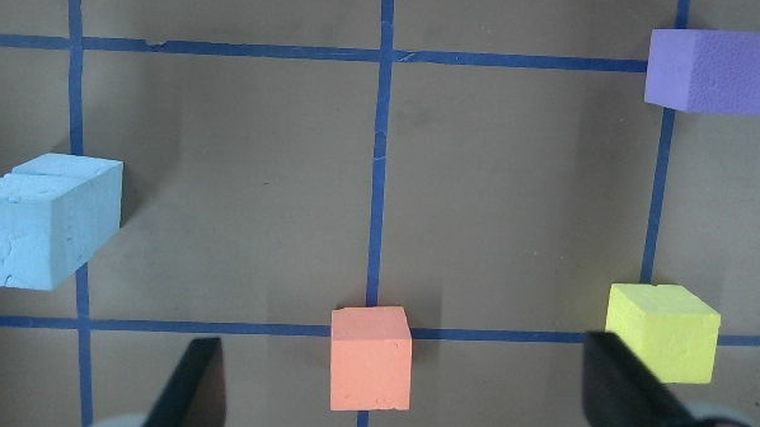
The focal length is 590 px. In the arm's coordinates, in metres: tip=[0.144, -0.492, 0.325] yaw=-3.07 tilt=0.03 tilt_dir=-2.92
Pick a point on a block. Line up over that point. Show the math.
Block: at (667, 325)
Where the gripper would land: (360, 162)
Error right in the picture ≈ 0.234 m
Error up in the picture ≈ -0.128 m
Picture right, in the arm's axes = (cos(yaw), sin(yaw)) = (cos(-3.07), sin(-3.07)) = (-0.997, -0.072)
Picture up, in the arm's axes = (-sin(yaw), cos(yaw)) = (0.072, -0.997)
Move = error right × picture right + error up × picture up = 0.234 × (-0.997, -0.072) + (-0.128) × (0.072, -0.997) = (-0.243, 0.111) m
New position = tip + move = (0.144, -0.492) + (-0.243, 0.111) = (-0.099, -0.381) m
Length of the move = √((-0.243)² + 0.111²) = 0.267 m
Already lined up (within 0.02 m)? 0.267 ≥ 0.02, so no
